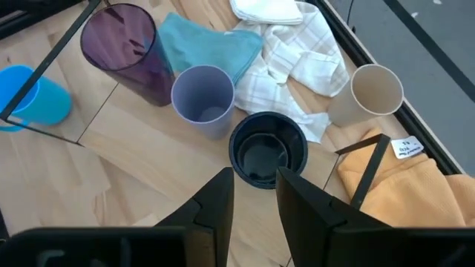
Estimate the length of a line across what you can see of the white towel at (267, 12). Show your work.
Actual size ≈ 13.2 cm
Edges: (234, 12), (300, 12)
Size in pixels = 300 - 234 = 66 px
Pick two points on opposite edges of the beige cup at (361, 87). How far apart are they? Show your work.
Actual size ≈ 7.7 cm
Edges: (357, 69), (370, 118)
Size in pixels = √((370 - 357)² + (118 - 69)²) = 51 px
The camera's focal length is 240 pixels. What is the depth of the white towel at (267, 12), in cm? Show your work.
Depth = focal length · actual size / size in pixels = 240 · 13.2 / 66 = 48.0 cm
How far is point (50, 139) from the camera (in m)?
0.465
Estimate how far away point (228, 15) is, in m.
0.516
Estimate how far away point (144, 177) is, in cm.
39.8
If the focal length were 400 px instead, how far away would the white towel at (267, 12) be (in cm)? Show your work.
Depth = focal length · actual size / size in pixels = 400 · 13.2 / 66 = 80.0 cm
